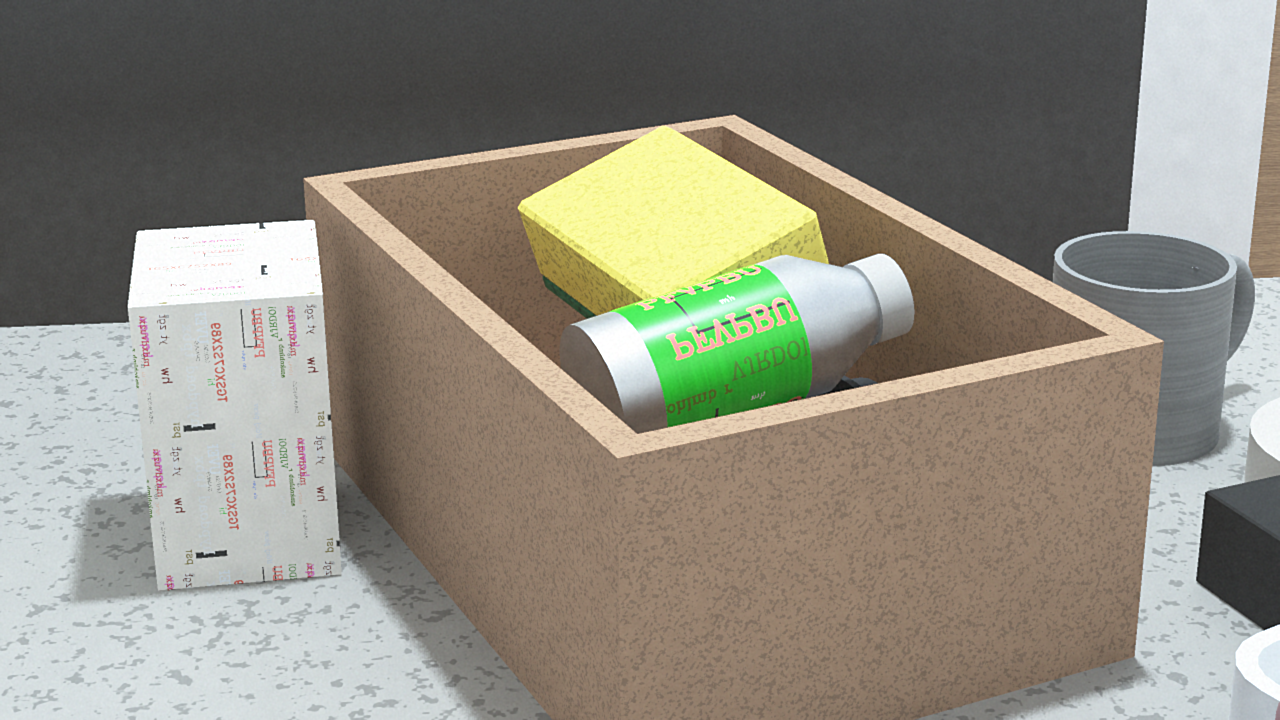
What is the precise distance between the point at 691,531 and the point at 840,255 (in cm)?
24.7

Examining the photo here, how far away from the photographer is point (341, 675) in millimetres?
753

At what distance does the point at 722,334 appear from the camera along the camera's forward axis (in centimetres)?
71.8

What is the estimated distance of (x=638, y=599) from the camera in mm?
655

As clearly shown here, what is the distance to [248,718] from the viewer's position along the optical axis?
2.387ft

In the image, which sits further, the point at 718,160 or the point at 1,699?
the point at 718,160

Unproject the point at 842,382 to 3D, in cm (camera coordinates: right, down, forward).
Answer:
(7.4, 0.8, 79.1)

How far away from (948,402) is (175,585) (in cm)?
30.8

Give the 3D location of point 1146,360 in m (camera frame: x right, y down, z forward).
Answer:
(0.167, 0.000, 0.713)

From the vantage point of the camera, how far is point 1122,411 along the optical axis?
0.72 meters

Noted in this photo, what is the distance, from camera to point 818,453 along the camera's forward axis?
26.23 inches

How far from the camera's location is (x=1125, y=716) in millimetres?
724

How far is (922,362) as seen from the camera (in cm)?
83.1

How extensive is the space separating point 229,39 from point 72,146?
0.12 m

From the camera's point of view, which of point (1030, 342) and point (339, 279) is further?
point (339, 279)

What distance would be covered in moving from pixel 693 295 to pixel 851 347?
0.06 meters

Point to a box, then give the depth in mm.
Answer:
(234, 404), 786 mm

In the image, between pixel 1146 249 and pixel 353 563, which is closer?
pixel 353 563
